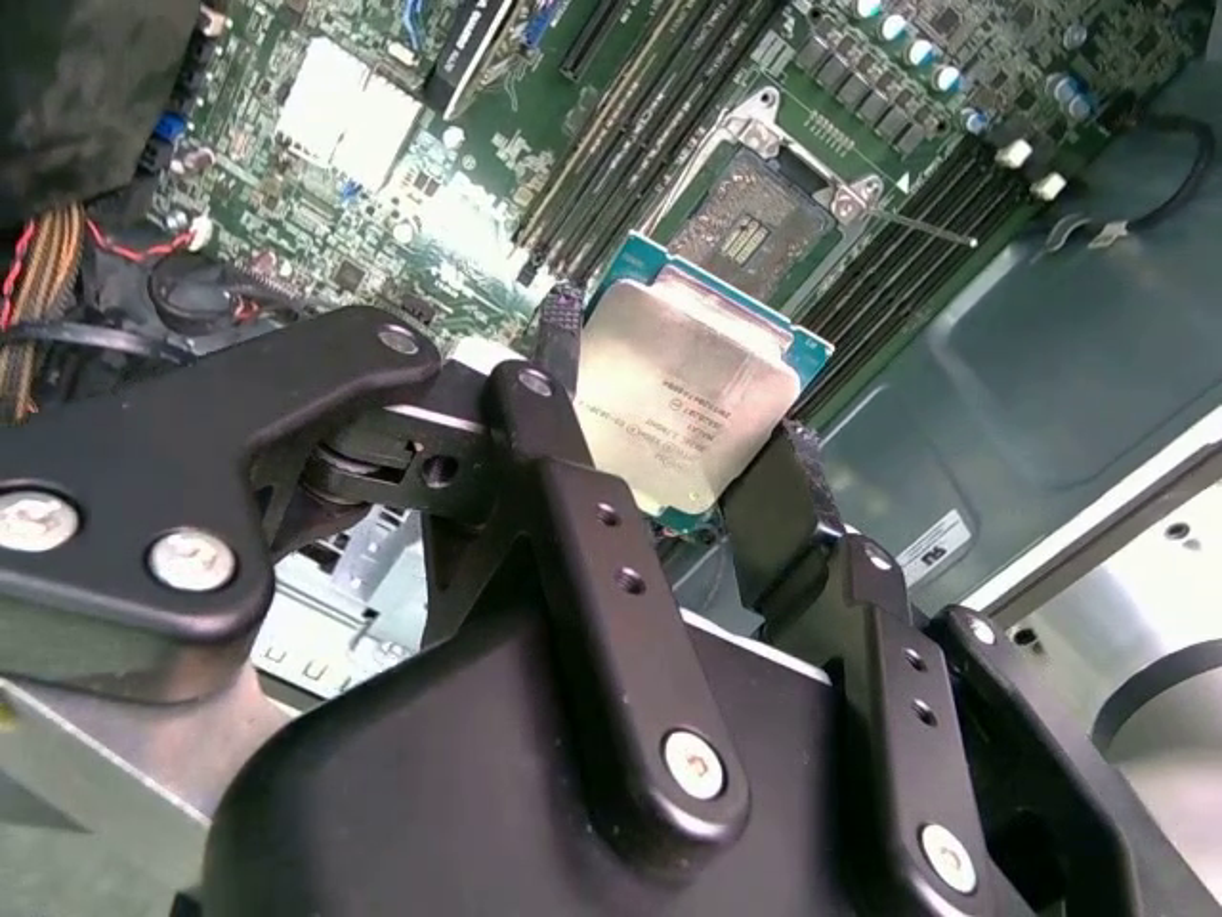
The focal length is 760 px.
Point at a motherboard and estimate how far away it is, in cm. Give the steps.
Location: (430, 161)
Endpoints: (159, 192), (1060, 192)
Apparent span = 1060 - 159 = 901 px
True span ≈ 36.6 cm
Depth = focal length · true span / apparent span = 760 · 36.6 / 901 = 30.9 cm
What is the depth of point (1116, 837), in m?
0.082
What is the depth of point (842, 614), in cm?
10.5
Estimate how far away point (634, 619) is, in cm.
7.4
